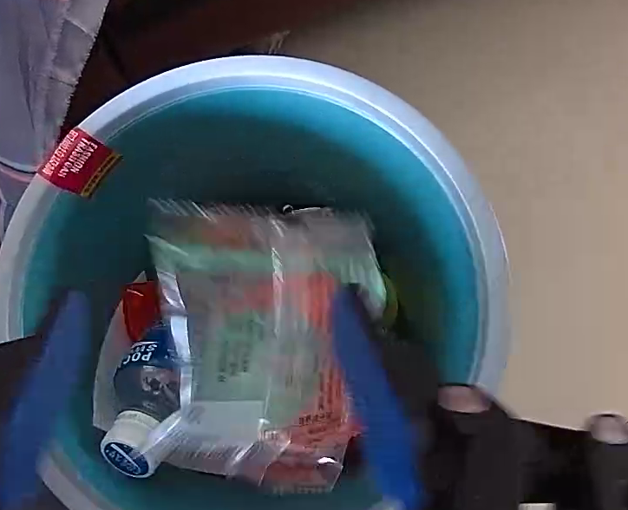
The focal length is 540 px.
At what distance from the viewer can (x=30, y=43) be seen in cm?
35.6

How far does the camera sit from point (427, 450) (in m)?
0.083

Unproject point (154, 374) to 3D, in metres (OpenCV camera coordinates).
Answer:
(-0.079, 0.063, 0.262)

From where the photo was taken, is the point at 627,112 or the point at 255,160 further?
the point at 627,112

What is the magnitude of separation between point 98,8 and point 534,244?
56.4 centimetres

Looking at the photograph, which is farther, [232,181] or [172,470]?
[232,181]

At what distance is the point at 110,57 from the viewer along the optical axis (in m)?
0.495

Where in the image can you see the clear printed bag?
(259,301)

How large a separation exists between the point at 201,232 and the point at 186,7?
1.038 ft

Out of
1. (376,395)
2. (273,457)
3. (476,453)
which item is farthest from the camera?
(273,457)

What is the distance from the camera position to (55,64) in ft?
1.241

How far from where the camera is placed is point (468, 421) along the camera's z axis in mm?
84

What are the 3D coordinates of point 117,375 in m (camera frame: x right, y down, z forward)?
(-0.103, 0.068, 0.271)

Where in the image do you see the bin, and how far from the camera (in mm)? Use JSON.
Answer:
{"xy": [241, 79], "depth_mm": 239}

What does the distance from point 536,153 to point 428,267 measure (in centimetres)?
46.4

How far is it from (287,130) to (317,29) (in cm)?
50.6

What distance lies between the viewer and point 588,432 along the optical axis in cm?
8.4

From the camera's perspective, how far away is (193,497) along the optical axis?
0.254 metres

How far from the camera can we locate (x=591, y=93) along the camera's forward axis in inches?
26.67
